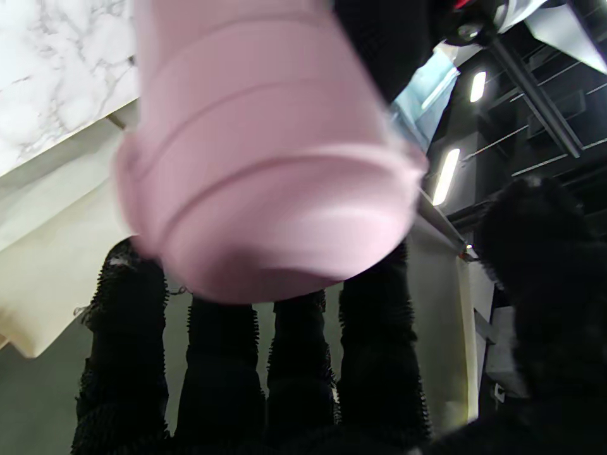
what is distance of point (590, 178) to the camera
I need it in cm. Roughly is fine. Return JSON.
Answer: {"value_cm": 268}
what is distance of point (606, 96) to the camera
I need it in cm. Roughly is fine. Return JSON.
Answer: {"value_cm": 310}
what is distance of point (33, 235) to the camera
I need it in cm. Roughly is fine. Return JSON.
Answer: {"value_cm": 52}
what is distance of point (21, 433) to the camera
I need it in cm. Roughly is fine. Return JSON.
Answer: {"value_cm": 41}
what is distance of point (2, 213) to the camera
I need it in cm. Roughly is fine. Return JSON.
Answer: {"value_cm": 49}
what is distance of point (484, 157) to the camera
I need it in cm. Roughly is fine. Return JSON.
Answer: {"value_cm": 364}
